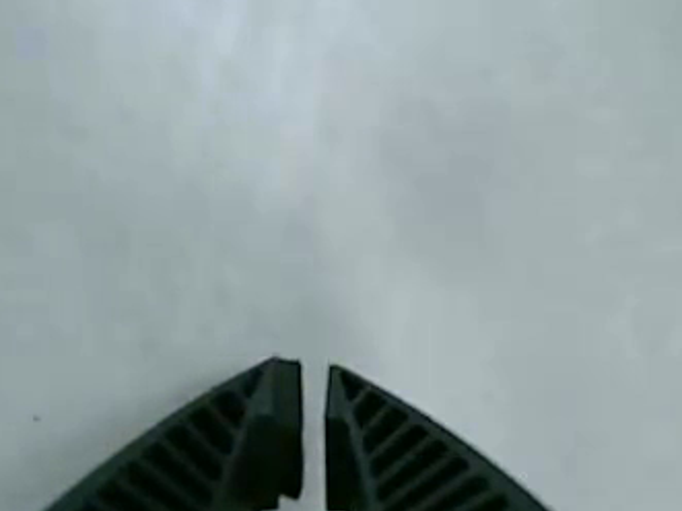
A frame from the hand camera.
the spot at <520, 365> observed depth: 13.1 centimeters
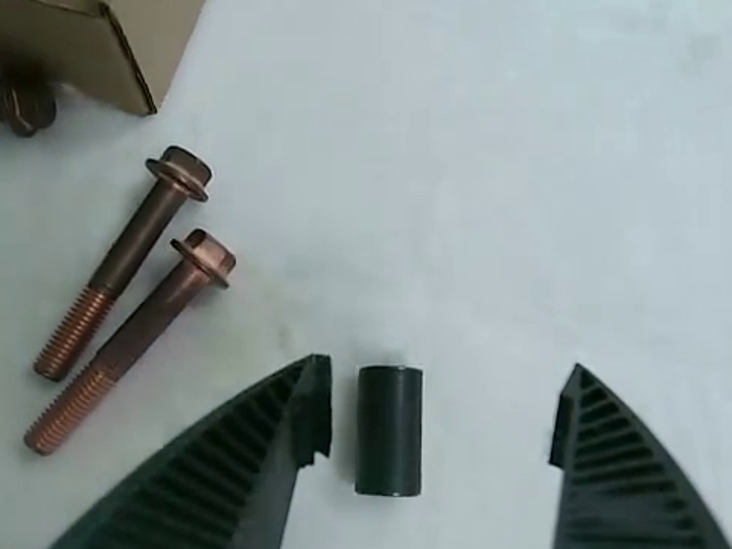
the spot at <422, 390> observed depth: 18.8 centimeters
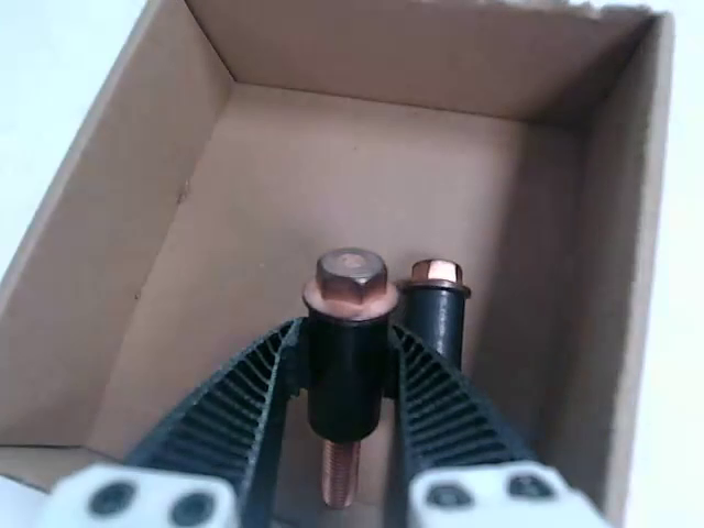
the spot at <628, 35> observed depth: 16.2 centimeters
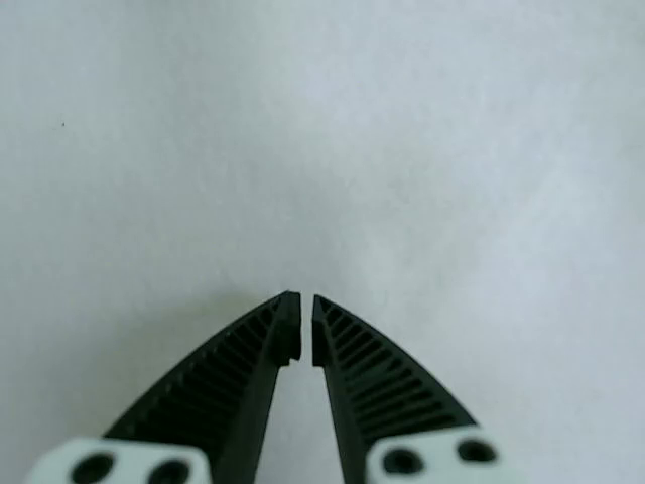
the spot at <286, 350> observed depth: 12.1 centimeters
